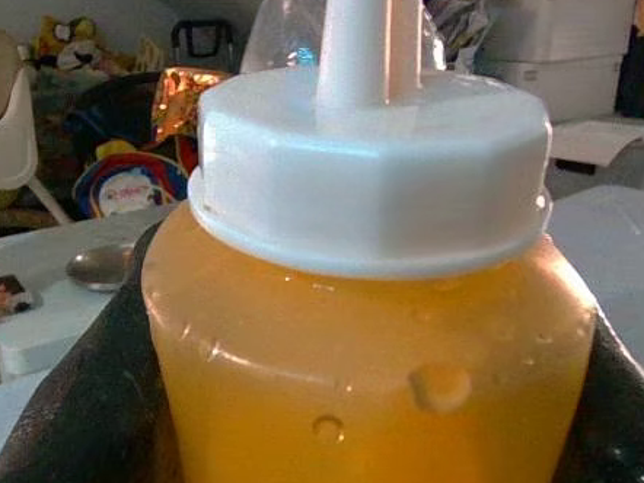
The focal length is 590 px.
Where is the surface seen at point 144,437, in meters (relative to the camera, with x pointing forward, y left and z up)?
(0.056, 0.017, -0.019)

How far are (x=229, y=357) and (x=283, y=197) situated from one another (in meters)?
0.016

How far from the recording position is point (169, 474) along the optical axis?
6.1cm

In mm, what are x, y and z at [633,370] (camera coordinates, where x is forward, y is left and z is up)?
(64, -33, -14)

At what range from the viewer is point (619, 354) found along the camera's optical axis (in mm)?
66

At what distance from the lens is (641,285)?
0.440 meters

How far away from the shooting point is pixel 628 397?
61 millimetres

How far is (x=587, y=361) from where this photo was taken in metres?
0.064

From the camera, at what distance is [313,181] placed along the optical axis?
0.176ft

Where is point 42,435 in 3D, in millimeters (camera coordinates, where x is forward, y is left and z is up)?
(54, 26, -18)

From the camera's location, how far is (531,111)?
63 millimetres

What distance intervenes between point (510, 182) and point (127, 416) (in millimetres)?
43

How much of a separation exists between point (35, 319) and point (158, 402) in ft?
3.152

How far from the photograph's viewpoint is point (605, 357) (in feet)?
0.213

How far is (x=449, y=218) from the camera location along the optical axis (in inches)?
2.20
